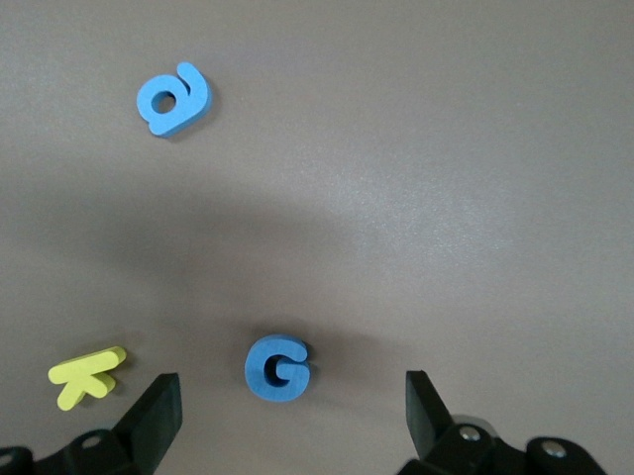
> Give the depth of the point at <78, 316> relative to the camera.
0.183 meters
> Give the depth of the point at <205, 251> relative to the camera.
0.184 meters
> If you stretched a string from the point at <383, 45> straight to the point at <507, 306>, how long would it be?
0.142 meters
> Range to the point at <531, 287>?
0.192 meters
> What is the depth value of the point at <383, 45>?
0.181 meters
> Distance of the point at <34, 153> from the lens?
0.177 meters
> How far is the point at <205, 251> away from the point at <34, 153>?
0.091 meters
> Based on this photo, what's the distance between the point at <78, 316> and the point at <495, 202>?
0.210 meters
